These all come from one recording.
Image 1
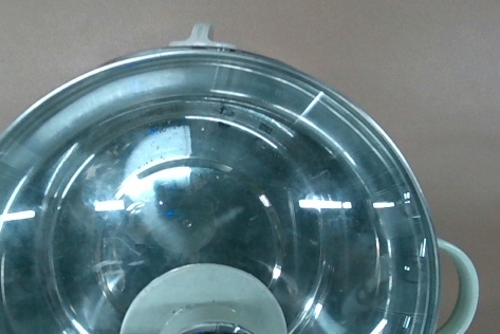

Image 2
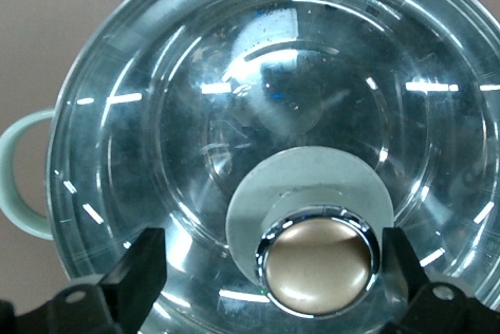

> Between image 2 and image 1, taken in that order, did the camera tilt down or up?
up
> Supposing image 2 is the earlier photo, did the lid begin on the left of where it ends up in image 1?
no
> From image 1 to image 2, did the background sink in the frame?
no
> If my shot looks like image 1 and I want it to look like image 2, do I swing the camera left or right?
left
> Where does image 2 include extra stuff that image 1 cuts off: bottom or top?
bottom
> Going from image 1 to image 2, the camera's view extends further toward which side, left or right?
left
